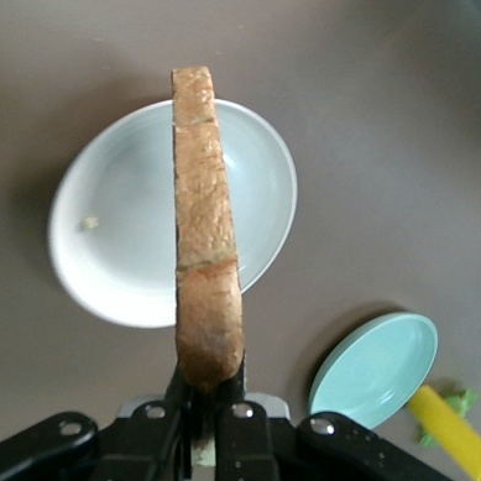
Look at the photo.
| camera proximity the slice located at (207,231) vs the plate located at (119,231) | the slice |
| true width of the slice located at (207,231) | 1.7 cm |
